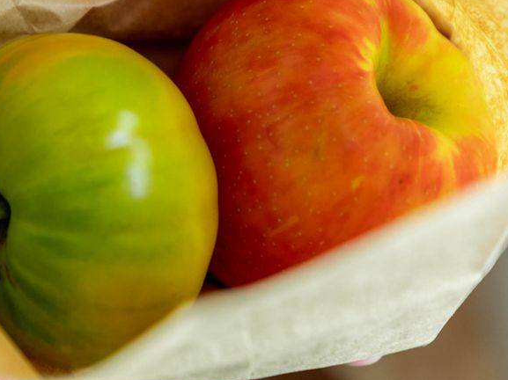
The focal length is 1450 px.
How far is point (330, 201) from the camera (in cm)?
33.7
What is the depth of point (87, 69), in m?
0.334
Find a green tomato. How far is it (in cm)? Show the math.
Position in the image: (72, 193)
Opposite edges: (22, 37), (122, 343)
Size in the image = sqrt((122 - 22)^2 + (343 - 37)^2) = 322 px
Physical size: about 7.2 cm
Depth = focal length * physical size / size in the image = 1450 * 7.2 / 322 = 32.4 cm
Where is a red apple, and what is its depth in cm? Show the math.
Position in the image: (328, 116)
Opposite edges: (220, 198), (437, 32)
Size in the image = sqrt((437 - 220)^2 + (198 - 32)^2) = 273 px
Physical size: about 6.5 cm
Depth = focal length * physical size / size in the image = 1450 * 6.5 / 273 = 34.5 cm
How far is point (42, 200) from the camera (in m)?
0.322
